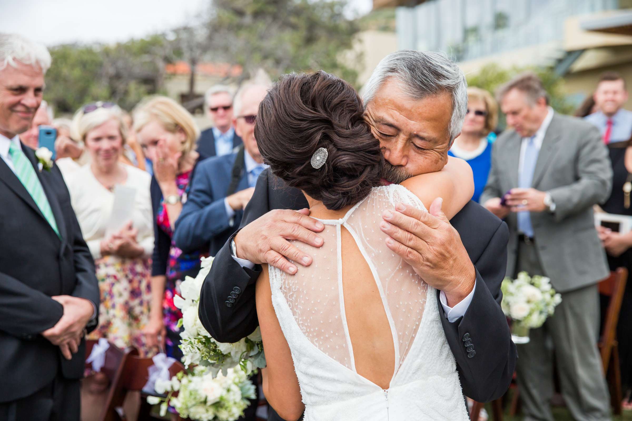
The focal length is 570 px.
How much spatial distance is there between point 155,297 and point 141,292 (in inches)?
27.9

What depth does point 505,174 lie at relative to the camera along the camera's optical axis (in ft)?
17.0

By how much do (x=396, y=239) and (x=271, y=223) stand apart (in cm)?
43

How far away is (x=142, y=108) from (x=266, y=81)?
3.39ft

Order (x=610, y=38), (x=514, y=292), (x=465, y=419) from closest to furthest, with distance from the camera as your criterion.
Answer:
1. (x=465, y=419)
2. (x=514, y=292)
3. (x=610, y=38)

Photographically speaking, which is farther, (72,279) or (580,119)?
(580,119)

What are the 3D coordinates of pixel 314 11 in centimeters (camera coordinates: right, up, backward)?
(-8, 952, -2708)

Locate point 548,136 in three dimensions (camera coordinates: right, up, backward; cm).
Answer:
(205, 66, -500)

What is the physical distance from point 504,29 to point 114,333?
68.5 feet

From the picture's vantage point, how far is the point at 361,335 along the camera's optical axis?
1.72 m

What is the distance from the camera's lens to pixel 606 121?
292 inches

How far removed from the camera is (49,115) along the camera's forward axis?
6.73 meters

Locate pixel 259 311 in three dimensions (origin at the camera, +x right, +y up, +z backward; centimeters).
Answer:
(-19, -34, -191)

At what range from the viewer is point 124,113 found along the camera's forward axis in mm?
8078

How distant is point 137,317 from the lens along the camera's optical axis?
506 cm

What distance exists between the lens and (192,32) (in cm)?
2088

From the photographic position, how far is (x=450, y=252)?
66.6 inches

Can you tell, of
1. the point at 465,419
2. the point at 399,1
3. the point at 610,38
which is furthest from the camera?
the point at 399,1

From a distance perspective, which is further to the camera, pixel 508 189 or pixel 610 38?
pixel 610 38

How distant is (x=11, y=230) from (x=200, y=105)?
17.7 meters

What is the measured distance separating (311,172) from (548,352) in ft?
14.2

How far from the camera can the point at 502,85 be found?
5.43 meters

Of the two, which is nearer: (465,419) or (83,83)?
(465,419)
